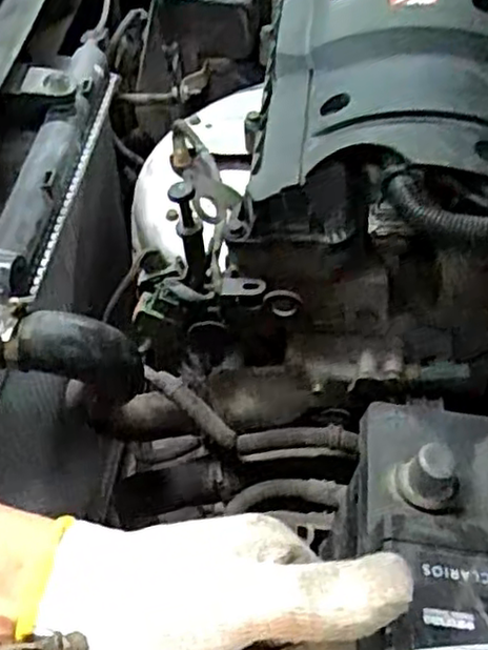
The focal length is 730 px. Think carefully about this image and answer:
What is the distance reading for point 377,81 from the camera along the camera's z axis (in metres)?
0.521

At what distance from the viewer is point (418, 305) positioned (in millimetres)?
536

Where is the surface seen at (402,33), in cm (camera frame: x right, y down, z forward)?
(11.3, -20.8, 54.5)

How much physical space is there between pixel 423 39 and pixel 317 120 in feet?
0.314

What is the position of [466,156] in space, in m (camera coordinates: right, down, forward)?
(0.135, -0.102, 0.457)

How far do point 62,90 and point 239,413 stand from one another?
314mm

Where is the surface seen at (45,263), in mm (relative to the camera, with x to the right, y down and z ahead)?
(-158, -48, 586)

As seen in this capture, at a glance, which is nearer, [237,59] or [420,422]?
[420,422]

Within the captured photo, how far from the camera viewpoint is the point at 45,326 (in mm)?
491

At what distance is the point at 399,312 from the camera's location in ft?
1.776

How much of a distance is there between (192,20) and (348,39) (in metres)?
0.237

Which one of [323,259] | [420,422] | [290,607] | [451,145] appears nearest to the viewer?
[290,607]

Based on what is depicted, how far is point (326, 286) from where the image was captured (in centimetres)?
53.8

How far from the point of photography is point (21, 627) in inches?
11.02

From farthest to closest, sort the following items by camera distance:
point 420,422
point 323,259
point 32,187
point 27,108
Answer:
1. point 27,108
2. point 32,187
3. point 323,259
4. point 420,422

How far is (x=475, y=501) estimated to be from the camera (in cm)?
31.4

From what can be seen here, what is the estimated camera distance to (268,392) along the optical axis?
23.23 inches

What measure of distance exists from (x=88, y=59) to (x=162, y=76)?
0.094m

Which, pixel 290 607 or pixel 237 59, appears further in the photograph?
pixel 237 59

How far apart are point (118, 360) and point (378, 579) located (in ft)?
0.983

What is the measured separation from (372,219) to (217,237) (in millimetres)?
130

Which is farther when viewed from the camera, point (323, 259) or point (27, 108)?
point (27, 108)

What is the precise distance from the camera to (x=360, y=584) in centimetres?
24.6
